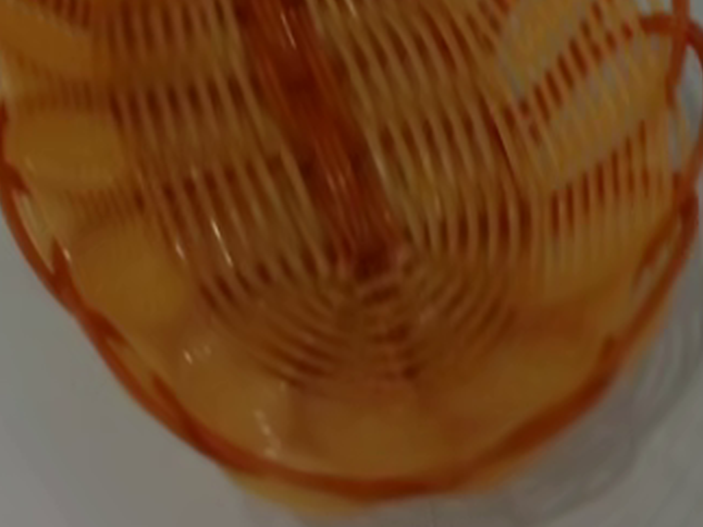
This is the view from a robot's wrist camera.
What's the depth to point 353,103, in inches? 11.1 inches
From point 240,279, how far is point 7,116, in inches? 2.2 inches
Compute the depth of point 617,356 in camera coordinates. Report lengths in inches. 9.7 inches
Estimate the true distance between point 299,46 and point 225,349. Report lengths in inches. 2.8 inches
